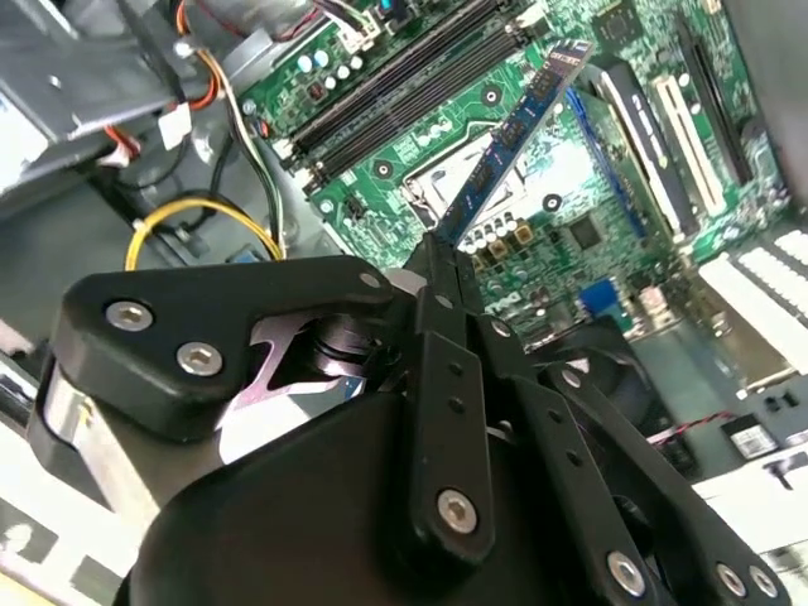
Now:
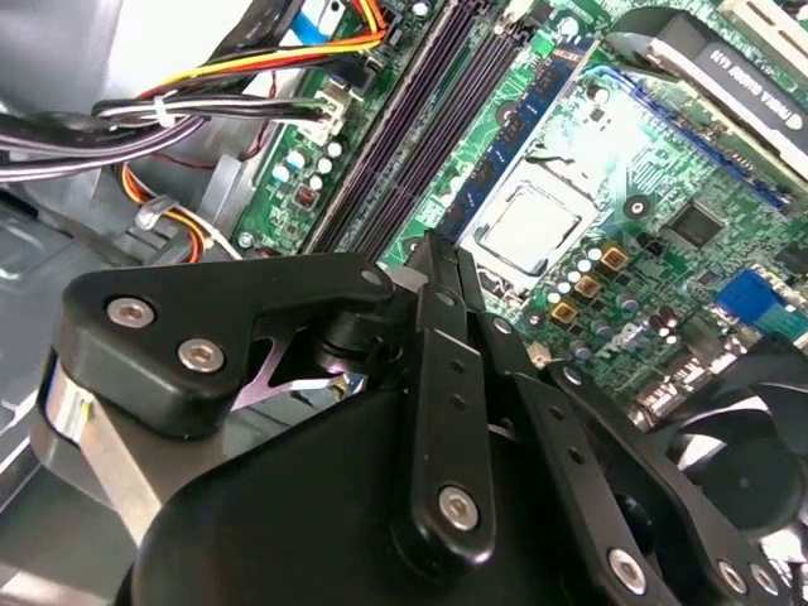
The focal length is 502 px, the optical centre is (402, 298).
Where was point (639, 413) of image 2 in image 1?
hidden
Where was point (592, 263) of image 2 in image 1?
[507, 232]
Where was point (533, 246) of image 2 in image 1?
hidden
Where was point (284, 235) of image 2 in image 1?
[283, 116]
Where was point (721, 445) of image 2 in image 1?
hidden
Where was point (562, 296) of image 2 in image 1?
[477, 250]
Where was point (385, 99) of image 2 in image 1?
[409, 42]
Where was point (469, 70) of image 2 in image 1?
[476, 48]
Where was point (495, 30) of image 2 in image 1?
[505, 28]
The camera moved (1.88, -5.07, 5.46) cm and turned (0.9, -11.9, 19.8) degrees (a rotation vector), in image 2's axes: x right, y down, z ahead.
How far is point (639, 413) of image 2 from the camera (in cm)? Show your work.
Match in image 1: hidden, so can't triangulate
Depth by eye ≈ 28.9 cm
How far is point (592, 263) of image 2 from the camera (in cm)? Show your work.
Match in image 1: (507, 232)
Lens distortion: small
With the camera's turn undone = (507, 232) rotated by (-0.9, 11.9, -19.8) degrees = (590, 184)
Parallax in y = 184 - 263 = -79 px
Pixels from centre = 184 - 298 = -114 px
Depth = (focal length * move down - pixels from centre * move ahead) / parallax = (502 * (-5.07) - (-114) * 5.46) / (-79) = (-2545.14 - (-622.44)) / (-79) = -1922.7 / (-79) = 24.3 cm
